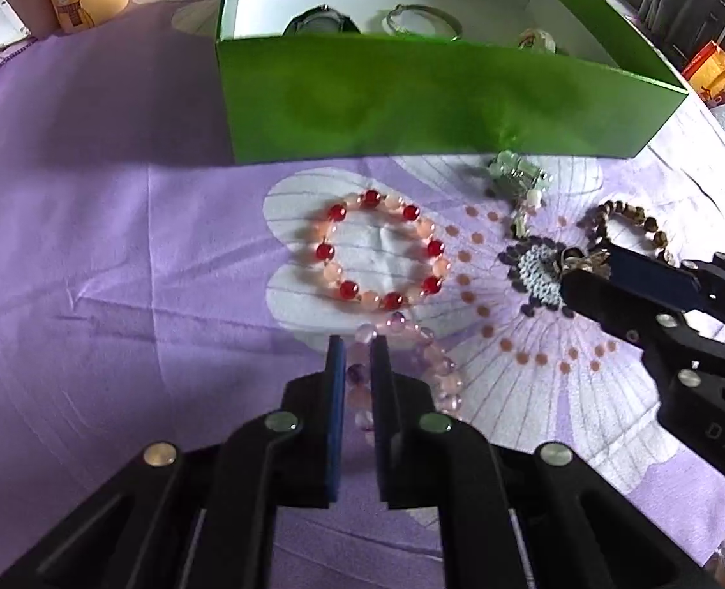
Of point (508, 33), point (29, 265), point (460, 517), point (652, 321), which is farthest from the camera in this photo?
point (508, 33)

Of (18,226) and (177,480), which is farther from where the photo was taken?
(18,226)

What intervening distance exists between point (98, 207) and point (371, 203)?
0.137 m

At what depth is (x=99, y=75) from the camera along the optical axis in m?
0.190

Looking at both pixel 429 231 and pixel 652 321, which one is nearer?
pixel 652 321

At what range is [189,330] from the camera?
0.483 feet

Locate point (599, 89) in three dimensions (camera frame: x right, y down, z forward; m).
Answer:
(0.127, -0.103, 0.158)

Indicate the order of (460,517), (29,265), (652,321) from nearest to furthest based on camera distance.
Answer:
(460,517) → (652,321) → (29,265)

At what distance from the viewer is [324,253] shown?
0.164 metres

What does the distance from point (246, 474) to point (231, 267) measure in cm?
10.9

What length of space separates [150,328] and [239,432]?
0.090m

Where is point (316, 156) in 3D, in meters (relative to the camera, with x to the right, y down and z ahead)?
(-0.022, -0.067, 0.183)

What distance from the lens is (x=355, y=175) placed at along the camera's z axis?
0.611 feet

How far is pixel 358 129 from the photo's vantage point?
170 mm

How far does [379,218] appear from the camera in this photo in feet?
0.587

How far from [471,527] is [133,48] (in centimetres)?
31.5

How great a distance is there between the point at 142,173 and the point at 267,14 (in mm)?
161

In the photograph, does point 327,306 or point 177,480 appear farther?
point 327,306

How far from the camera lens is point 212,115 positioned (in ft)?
0.618

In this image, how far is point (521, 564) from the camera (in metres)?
0.047

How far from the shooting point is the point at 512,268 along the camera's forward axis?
0.180 m

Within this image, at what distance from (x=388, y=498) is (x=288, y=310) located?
3.86 inches

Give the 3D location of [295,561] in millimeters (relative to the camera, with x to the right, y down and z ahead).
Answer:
(-24, 102, 122)
